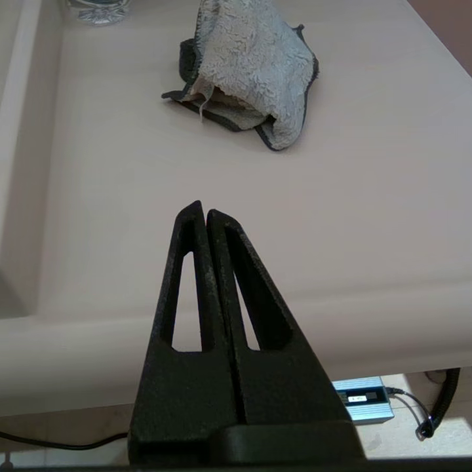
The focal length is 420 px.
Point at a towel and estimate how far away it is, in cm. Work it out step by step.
Pixel: (248, 72)
Edges: (191, 38), (307, 92)
Span in the image = √((307 - 191)² + (92 - 38)²) = 128 px
Physical span ≈ 9.5 cm
Depth = focal length × physical span / span in the image = 420 × 9.5 / 128 = 31.2 cm
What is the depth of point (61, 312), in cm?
24.2
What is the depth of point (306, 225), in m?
0.28
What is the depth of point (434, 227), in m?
0.28
